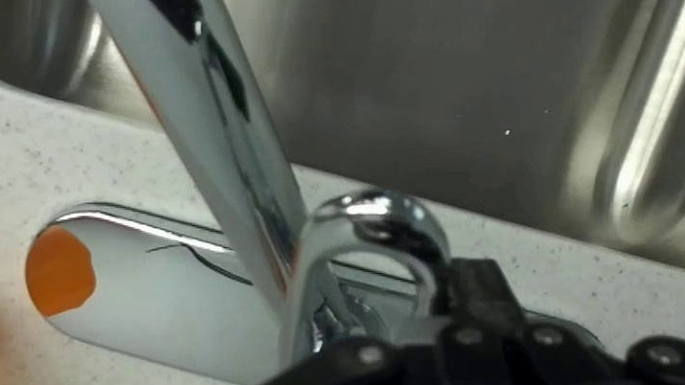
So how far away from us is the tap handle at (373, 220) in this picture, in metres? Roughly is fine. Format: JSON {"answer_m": 0.16}
